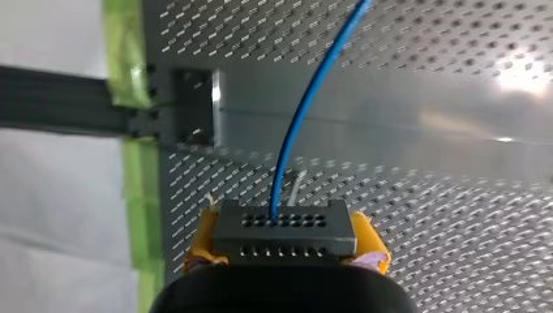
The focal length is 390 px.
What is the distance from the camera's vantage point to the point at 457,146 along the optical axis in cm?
46.3

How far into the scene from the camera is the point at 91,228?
59.3 centimetres

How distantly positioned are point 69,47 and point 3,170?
23.0 centimetres

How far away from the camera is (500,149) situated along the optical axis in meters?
0.455

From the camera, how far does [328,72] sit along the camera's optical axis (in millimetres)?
461

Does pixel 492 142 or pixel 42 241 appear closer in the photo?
pixel 492 142

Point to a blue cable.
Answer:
[298, 120]

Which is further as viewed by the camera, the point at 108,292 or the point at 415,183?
the point at 108,292

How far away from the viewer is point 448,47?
1.414ft

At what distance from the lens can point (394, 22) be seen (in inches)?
17.01

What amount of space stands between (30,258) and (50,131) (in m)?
0.231

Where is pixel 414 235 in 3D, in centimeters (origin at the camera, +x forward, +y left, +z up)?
(50.7, -17.5, -8.7)

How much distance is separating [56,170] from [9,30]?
19.4cm

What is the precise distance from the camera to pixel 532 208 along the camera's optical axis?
47.1 centimetres

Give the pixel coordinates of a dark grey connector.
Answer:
(284, 230)

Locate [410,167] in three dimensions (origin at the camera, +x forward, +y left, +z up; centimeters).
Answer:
(48.0, -16.1, 0.0)

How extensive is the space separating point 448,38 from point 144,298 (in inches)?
21.96

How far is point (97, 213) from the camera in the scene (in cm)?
58.2

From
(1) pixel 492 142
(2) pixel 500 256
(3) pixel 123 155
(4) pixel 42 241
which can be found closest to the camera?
(1) pixel 492 142
